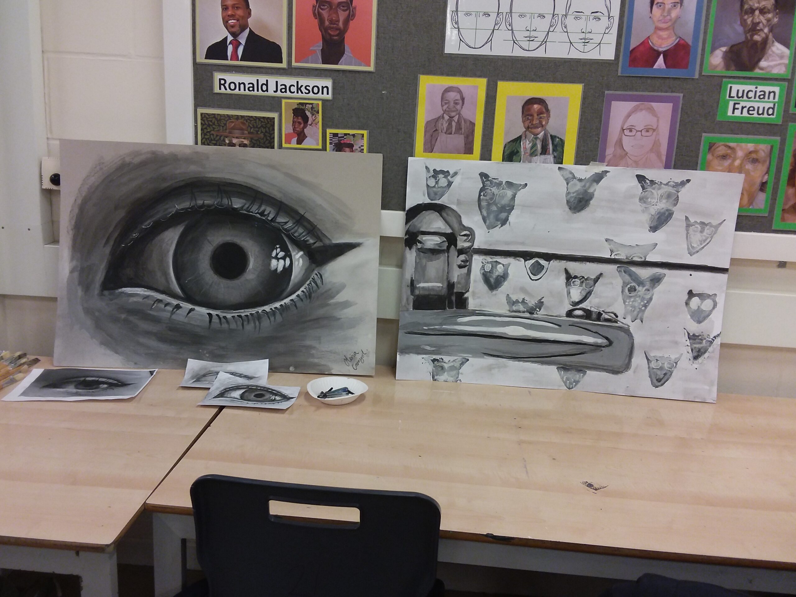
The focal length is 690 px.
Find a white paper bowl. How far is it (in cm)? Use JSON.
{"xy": [335, 384], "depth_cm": 176.4}
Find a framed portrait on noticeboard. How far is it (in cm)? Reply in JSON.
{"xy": [536, 122], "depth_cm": 180.6}
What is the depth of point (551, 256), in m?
1.81
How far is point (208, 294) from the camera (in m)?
1.85
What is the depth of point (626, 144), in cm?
180.2
